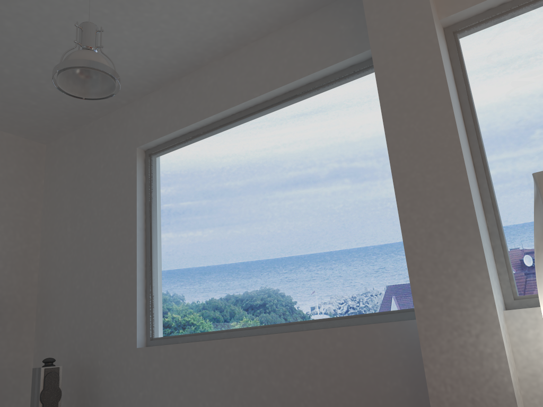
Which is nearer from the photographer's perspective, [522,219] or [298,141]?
[522,219]

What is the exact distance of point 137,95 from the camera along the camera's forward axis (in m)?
4.46

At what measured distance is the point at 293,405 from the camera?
3004mm

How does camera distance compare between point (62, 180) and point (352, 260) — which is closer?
point (352, 260)

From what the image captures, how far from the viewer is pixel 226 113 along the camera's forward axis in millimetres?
3905

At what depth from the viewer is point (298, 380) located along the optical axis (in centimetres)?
302

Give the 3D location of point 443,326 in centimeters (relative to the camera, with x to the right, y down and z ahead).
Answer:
(88, 63, 241)

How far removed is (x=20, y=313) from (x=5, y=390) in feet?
2.32

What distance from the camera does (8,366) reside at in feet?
14.6

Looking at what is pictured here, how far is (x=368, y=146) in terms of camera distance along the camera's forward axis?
10.6ft

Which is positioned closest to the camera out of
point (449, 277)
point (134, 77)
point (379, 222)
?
point (449, 277)

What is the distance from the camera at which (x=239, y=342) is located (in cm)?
333

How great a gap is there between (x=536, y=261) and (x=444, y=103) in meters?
1.01

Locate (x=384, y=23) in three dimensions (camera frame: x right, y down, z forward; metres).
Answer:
(0.71, -1.13, 2.96)

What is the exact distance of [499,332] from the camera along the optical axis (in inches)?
89.2

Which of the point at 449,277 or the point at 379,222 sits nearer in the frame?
the point at 449,277

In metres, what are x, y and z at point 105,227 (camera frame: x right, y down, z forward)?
(-1.57, 0.22, 4.43)

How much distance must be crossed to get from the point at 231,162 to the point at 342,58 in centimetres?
122

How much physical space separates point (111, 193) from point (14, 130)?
55.4 inches

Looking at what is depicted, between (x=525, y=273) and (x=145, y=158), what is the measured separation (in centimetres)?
330

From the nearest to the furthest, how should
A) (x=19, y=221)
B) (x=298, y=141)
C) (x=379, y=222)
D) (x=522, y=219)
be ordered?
(x=522, y=219)
(x=379, y=222)
(x=298, y=141)
(x=19, y=221)

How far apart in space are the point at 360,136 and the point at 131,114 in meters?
2.38

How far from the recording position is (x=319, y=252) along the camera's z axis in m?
3.26
